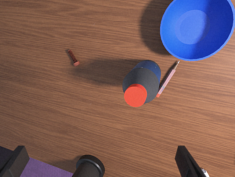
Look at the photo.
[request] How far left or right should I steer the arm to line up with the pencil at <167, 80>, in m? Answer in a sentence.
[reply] The left-right offset of the pencil at <167, 80> with respect to the end effector is 0.115 m to the right.
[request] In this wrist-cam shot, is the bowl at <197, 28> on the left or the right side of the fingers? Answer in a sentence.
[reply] From the hand's current position, the bowl at <197, 28> is to the right.
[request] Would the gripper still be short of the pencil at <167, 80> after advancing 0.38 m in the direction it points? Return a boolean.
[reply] false
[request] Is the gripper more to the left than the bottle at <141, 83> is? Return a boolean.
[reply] true
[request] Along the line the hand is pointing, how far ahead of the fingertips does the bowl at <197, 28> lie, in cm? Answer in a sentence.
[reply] The approach depth from the fingertips to the bowl at <197, 28> is about 22.7 cm.
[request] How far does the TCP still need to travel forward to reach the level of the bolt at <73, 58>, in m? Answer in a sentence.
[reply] The forward distance from the fingertips along the approach axis to the bolt at <73, 58> is 0.285 m.
